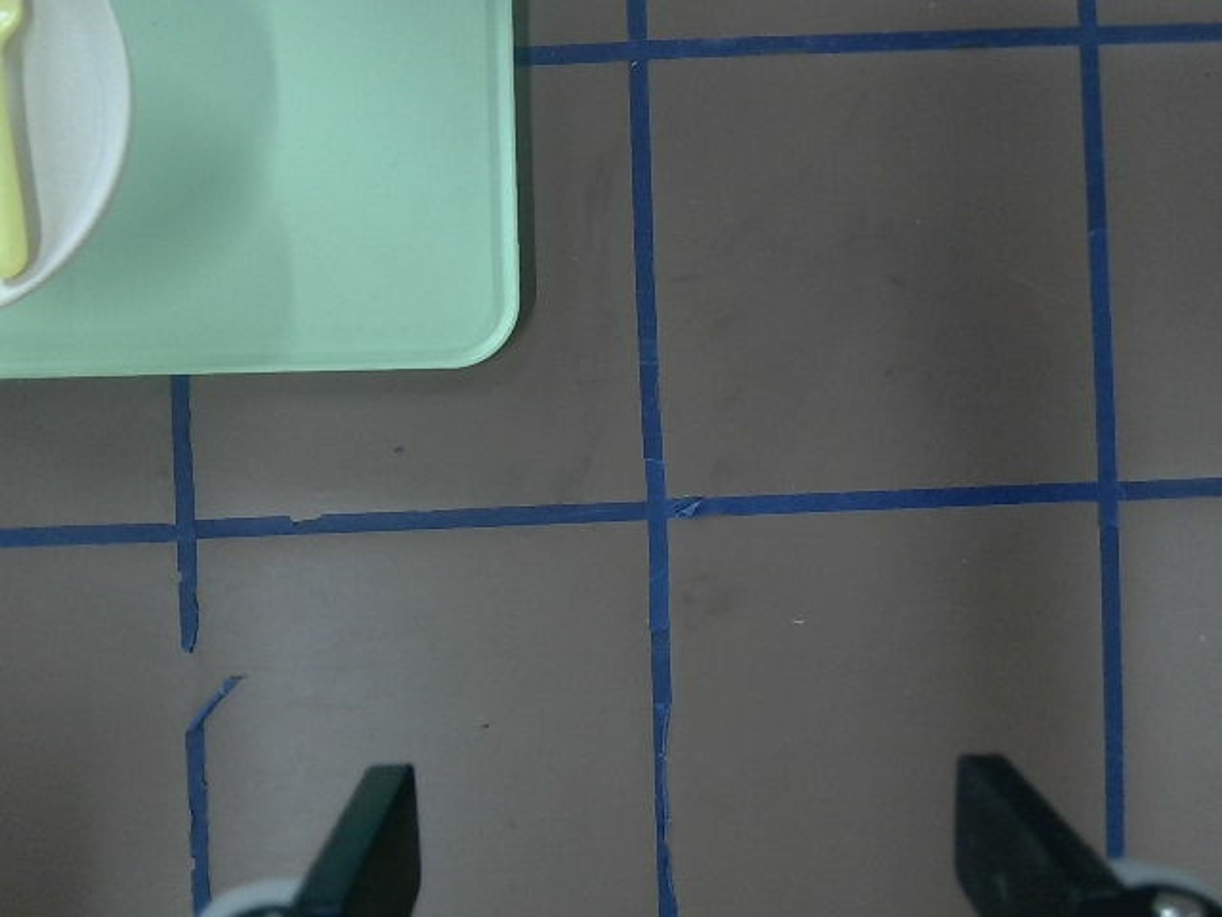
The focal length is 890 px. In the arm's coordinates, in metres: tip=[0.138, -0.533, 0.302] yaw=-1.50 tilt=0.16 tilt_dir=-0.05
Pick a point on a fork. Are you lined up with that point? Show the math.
Fork: at (14, 237)
Where the gripper would land: (633, 600)
Gap right in the image ≈ -0.273 m
Gap up in the image ≈ 0.174 m
Image right, in the arm's axes = (cos(yaw), sin(yaw)) = (cos(-1.50), sin(-1.50)) = (0.071, -0.997)
Image up, in the arm's axes = (-sin(yaw), cos(yaw)) = (0.997, 0.071)
Move = gap right · image right + gap up · image up = -0.273 · (0.071, -0.997) + 0.174 · (0.997, 0.071) = (0.154, 0.285) m
Goal = tip + move = (0.138, -0.533) + (0.154, 0.285) = (0.292, -0.248) m
Distance to move = √(0.154² + 0.285²) = 0.324 m
Lined up (within 0.02 m)? 0.324 ≥ 0.02, so no
